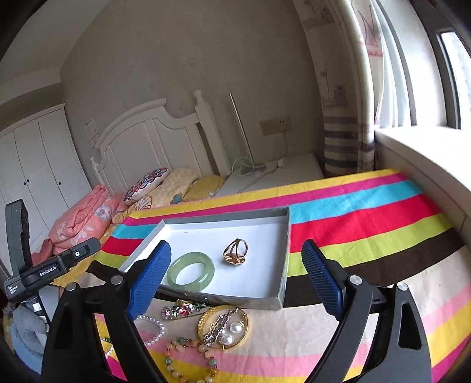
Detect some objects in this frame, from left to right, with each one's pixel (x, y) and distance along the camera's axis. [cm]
white wooden headboard: [145, 138]; 121.4 cm
patterned pillow: [150, 181]; 102.0 cm
jeweled hair clip: [182, 308]; 19.6 cm
green jade bangle: [197, 285]; 21.9 cm
gold bangle: [204, 319]; 18.0 cm
patterned pillow: [207, 186]; 104.3 cm
pearl earring: [226, 339]; 14.5 cm
gold ring: [230, 254]; 26.1 cm
pearl earring: [236, 327]; 15.9 cm
shallow white box: [259, 282]; 21.4 cm

